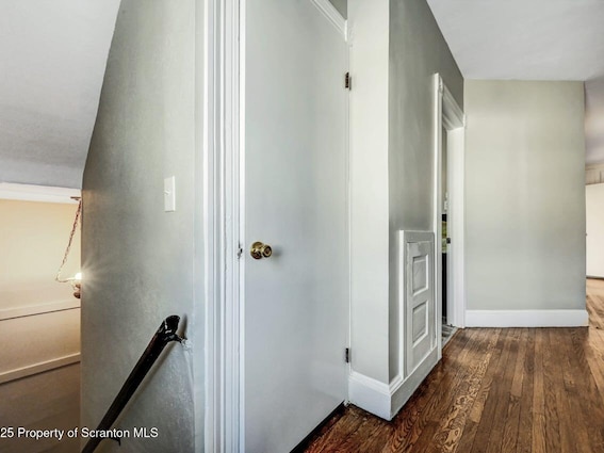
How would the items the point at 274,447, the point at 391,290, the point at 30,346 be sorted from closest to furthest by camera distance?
the point at 274,447 < the point at 391,290 < the point at 30,346

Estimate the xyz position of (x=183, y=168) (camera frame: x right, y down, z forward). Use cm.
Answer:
(-41, -20, 110)

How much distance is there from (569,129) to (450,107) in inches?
54.1

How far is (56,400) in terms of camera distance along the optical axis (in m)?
3.56

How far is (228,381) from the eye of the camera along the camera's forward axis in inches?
41.8

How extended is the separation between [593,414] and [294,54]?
2.26 metres

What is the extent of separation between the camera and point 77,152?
79.6 inches

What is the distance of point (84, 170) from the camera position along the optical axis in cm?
211

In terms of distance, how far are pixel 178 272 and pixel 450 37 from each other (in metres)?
2.63

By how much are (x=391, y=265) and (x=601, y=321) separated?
3.05 metres

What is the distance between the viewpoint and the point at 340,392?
1.60 metres

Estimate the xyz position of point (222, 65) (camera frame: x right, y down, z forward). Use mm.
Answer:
(-262, -532, 1039)

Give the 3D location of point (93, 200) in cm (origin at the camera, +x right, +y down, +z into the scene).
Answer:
(-126, -15, 194)

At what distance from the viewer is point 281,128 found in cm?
126

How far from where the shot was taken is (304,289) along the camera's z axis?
1.37 m

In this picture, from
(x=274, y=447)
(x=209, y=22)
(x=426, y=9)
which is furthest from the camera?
(x=426, y=9)

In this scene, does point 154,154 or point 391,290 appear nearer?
point 154,154

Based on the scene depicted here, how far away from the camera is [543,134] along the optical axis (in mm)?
2924

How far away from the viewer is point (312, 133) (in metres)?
1.42

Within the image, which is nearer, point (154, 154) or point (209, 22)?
point (209, 22)

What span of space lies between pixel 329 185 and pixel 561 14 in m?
2.22

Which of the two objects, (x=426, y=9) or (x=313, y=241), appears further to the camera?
(x=426, y=9)

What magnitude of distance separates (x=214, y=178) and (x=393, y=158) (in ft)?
3.16
